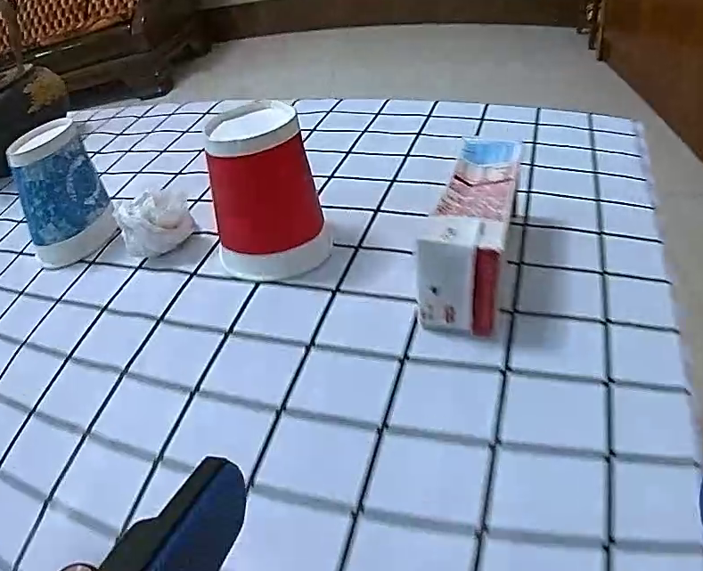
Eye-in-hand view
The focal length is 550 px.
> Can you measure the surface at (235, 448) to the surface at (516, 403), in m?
0.12
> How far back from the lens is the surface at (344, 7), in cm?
239
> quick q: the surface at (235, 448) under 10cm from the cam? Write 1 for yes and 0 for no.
0
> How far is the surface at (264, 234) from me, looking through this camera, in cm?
28
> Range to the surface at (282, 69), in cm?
204
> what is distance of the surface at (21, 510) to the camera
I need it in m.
0.20
